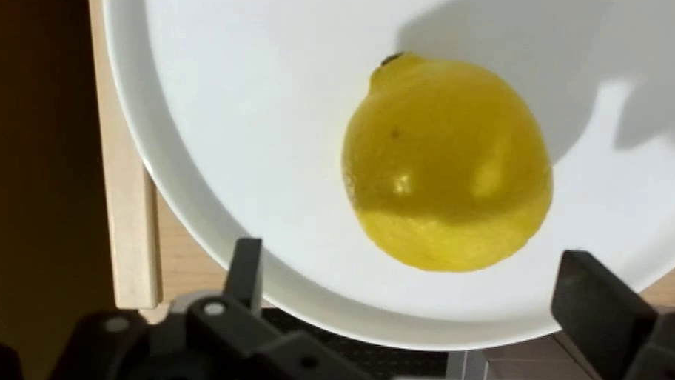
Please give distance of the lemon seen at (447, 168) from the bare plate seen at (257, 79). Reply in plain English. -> The distance from the lemon to the bare plate is 8.3 centimeters.
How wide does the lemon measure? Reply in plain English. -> The width across the lemon works out to 6.5 centimeters.
